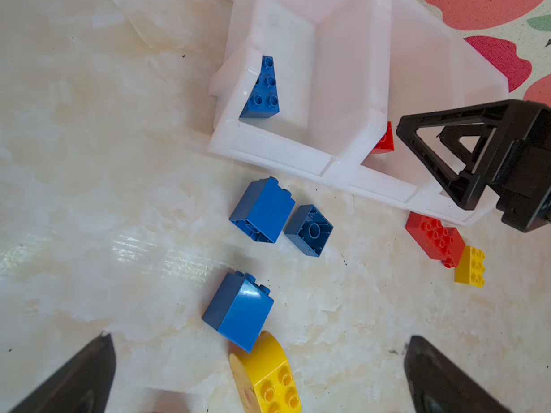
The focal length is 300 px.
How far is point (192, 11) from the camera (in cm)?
25.6
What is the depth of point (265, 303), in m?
0.223
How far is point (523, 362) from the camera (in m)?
0.474
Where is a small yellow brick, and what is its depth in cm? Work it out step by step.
Pixel: (469, 267)
Endpoints: (468, 285), (476, 248)
Size in pixels = √((476 - 468)² + (285 - 248)²) = 38 px
Real size ≈ 4.7 cm
Distance from the camera = focal length · real size / size in pixels = 300 · 4.7 / 38 = 37.1 cm
